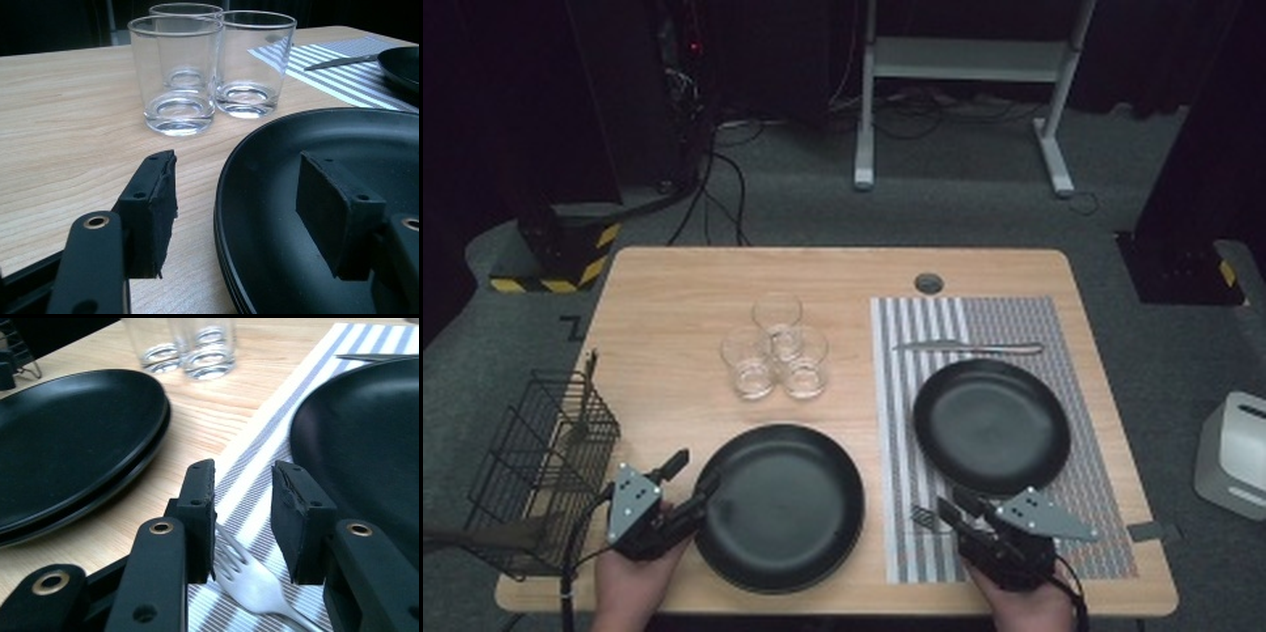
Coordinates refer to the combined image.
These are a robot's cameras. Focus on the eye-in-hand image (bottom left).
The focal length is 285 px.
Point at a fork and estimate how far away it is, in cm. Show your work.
Location: (252, 580)
Edges: (242, 605), (272, 573)
Apparent span = √((272 - 242)² + (605 - 573)²) = 44 px
Real span ≈ 2.2 cm
Distance from the camera = focal length × real span / apparent span = 285 × 2.2 / 44 = 14.2 cm
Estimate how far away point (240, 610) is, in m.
0.14
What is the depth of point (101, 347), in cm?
48.6
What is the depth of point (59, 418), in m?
0.27
